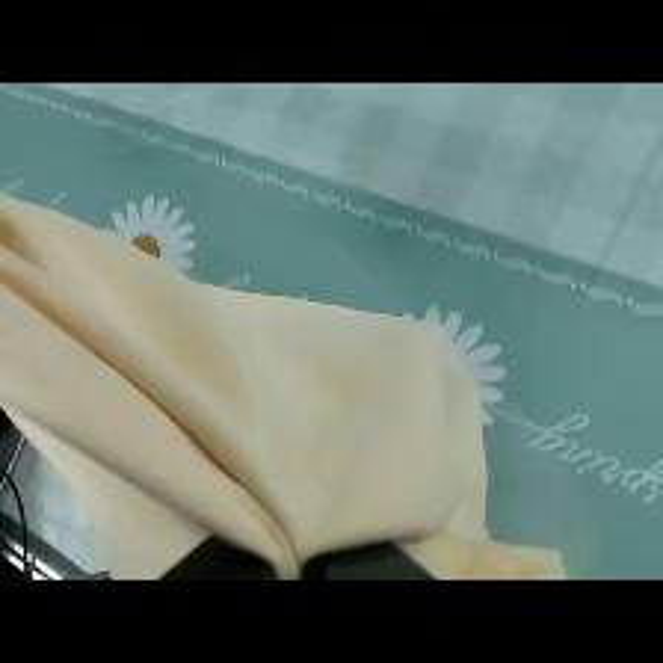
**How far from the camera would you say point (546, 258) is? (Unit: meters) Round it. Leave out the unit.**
0.53

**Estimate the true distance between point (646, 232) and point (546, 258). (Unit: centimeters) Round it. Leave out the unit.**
7

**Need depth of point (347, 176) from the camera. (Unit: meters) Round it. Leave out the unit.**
0.60

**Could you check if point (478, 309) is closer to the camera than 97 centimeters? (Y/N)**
Y.

